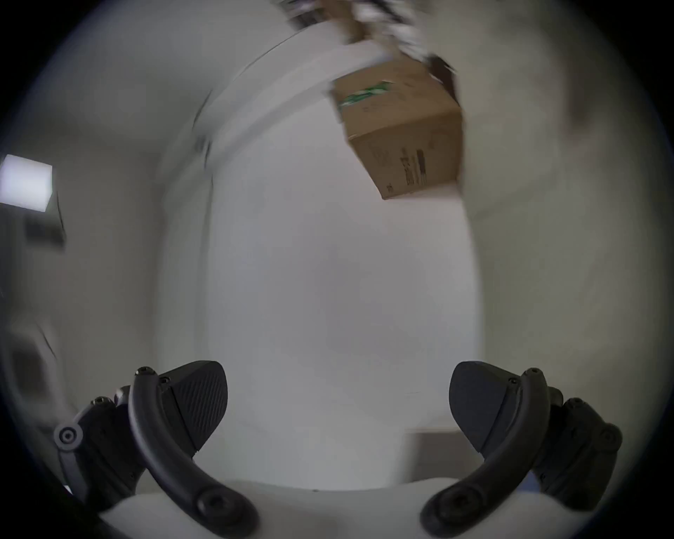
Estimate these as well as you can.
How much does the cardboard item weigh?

The photo can't show its weight, so I can't tell.

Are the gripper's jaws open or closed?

Wide open.

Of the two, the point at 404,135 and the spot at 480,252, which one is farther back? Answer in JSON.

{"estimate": "spot at 480,252"}

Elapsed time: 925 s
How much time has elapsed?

925 seconds

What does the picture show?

A wide-angle view past two dark gripper fingers onto a plain white surface, with a brown cardboard box near the top and some blurry items beyond it.

